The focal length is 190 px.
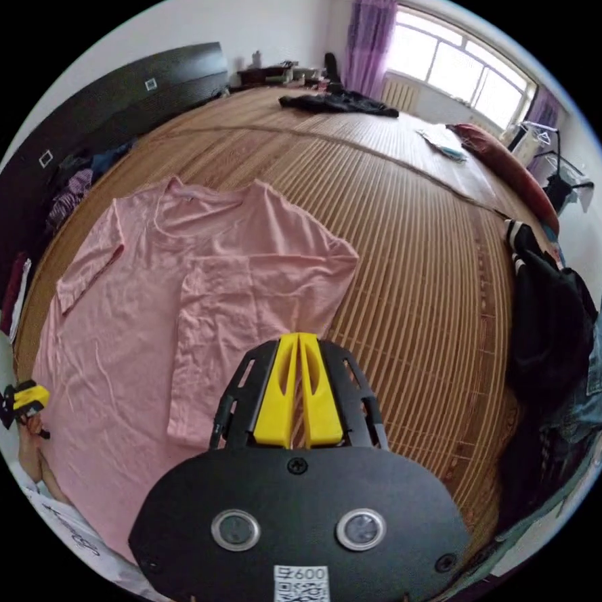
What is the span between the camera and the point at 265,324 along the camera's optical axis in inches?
14.09

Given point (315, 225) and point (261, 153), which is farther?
point (261, 153)

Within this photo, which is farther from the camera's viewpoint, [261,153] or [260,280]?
[261,153]

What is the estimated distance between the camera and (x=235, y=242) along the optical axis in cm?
42.6

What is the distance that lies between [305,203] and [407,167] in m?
0.546

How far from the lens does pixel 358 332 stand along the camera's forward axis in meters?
0.372

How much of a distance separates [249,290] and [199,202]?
34.5cm

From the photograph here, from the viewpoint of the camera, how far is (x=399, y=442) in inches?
11.32

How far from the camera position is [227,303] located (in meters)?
0.370

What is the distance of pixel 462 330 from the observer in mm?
381

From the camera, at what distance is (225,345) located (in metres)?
0.338

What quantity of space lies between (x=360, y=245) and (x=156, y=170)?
930 mm

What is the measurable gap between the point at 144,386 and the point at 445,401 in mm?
661

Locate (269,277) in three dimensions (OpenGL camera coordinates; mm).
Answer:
(-65, 48, -391)

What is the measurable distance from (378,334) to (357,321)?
2.02 inches

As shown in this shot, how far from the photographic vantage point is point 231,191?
0.500m

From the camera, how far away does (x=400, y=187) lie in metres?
0.566

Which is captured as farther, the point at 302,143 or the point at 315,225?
the point at 302,143

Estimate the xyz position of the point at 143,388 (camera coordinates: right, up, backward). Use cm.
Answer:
(-33.6, -17.8, -29.3)

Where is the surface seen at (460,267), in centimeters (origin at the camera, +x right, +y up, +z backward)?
(47.7, 11.0, -45.5)

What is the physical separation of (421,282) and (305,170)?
0.495m
